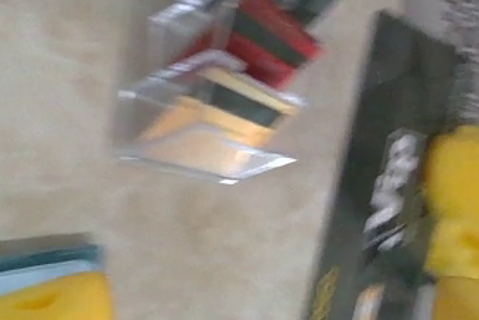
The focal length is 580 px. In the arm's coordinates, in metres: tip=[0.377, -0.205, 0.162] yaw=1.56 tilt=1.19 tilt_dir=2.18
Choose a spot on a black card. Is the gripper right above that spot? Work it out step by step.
Black card: at (386, 177)
Spot straight below the gripper: left of the image
Offset right in the image ≈ 0.062 m
Offset up in the image ≈ 0.019 m
Image right, in the arm's axes = (cos(yaw), sin(yaw)) = (cos(1.56), sin(1.56)) = (0.011, 1.000)
Image up, in the arm's axes = (-sin(yaw), cos(yaw)) = (-1.000, 0.011)
Move = offset right × image right + offset up × image up = 0.062 × (0.011, 1.000) + 0.019 × (-1.000, 0.011) = (-0.018, 0.062) m
Goal = tip + move = (0.377, -0.205) + (-0.018, 0.062) = (0.359, -0.143) m
Distance to move = √((-0.018)² + 0.062²) = 0.065 m
Lined up (within 0.02 m)? 0.065 ≥ 0.02, so no
